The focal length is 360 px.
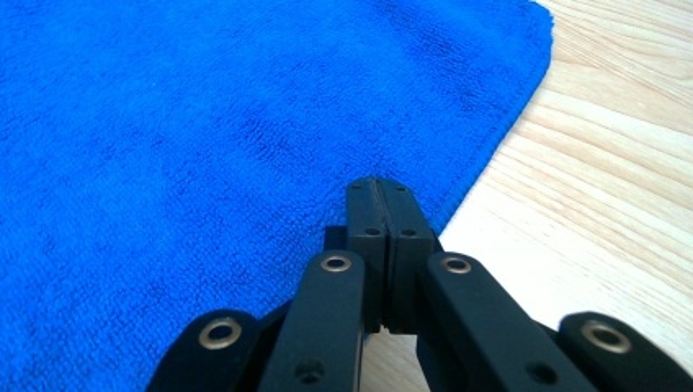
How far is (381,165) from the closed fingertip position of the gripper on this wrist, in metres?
0.022

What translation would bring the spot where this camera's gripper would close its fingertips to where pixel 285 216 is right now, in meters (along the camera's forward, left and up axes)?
(0.003, 0.028, 0.000)

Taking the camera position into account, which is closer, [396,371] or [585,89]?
[396,371]

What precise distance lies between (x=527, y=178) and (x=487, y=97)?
3.6 centimetres

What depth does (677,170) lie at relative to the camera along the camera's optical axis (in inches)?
5.12

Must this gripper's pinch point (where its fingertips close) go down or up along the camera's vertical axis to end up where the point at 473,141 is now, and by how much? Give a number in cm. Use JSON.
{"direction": "up", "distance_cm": 2.7}

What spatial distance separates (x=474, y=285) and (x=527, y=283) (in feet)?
0.182

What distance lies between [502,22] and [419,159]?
86 mm

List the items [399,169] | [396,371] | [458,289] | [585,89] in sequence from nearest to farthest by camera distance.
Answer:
[458,289] < [396,371] < [399,169] < [585,89]

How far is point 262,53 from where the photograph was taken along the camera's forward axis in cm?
14.8

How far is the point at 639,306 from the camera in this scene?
106 millimetres

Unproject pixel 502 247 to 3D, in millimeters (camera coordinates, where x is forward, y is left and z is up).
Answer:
(113, -50, -17)

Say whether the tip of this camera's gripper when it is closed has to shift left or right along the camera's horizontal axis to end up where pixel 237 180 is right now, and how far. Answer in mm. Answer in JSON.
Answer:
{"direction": "left", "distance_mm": 46}

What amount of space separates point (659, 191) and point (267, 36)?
6.40 inches

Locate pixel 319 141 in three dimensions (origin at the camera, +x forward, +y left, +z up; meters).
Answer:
(0.129, 0.010, 0.020)

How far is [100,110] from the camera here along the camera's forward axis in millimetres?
132

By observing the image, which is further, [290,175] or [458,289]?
[290,175]

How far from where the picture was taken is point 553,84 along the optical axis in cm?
14.8

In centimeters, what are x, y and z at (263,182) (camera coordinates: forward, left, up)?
(12.1, 2.8, 0.5)

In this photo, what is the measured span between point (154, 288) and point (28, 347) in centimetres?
3.4

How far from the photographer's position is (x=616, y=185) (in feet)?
0.413

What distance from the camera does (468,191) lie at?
12.3 cm

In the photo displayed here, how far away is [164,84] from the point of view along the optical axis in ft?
0.455

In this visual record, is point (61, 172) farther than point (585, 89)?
No

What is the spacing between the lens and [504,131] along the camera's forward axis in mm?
134

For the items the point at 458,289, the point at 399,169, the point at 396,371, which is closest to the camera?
the point at 458,289

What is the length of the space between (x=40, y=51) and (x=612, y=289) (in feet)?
0.746
